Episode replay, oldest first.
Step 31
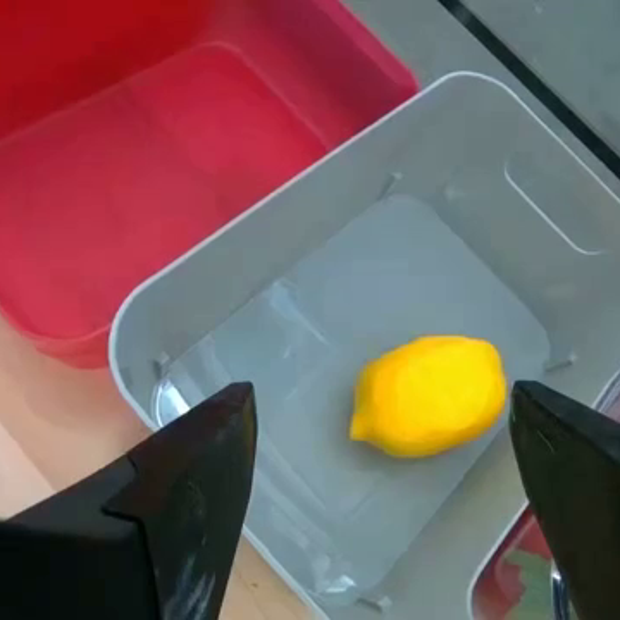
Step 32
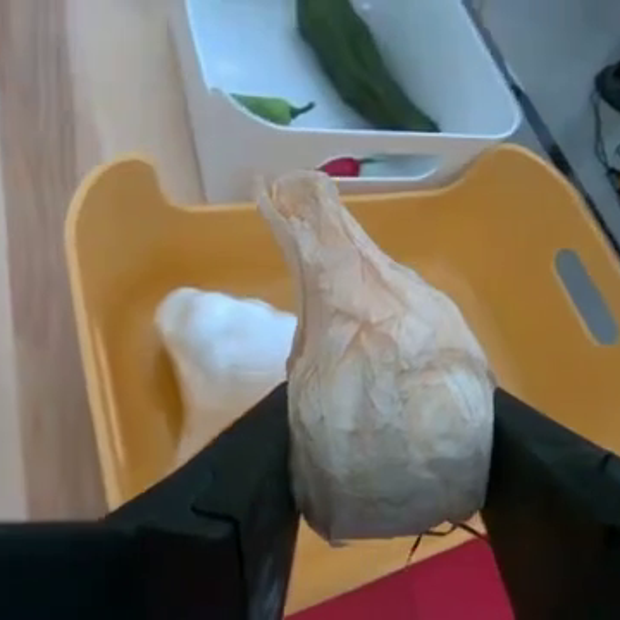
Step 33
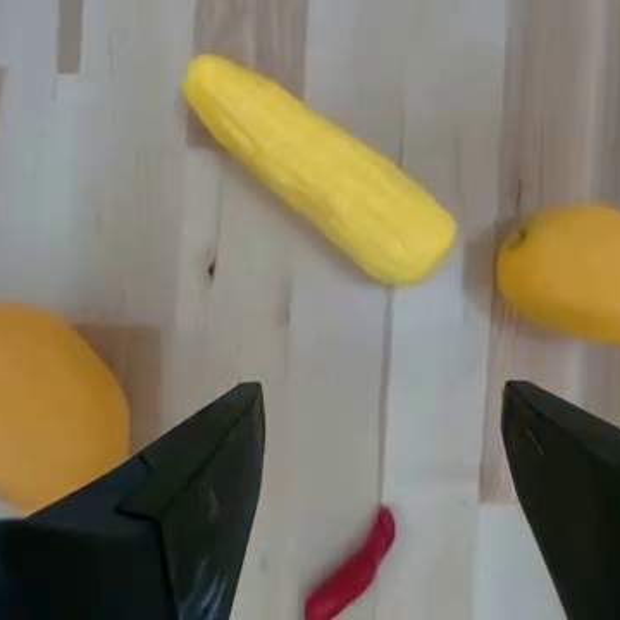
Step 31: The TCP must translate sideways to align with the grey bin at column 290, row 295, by 3.1 cm left.
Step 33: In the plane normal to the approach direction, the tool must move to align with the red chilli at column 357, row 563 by 0.1 cm left and 12.4 cm down.
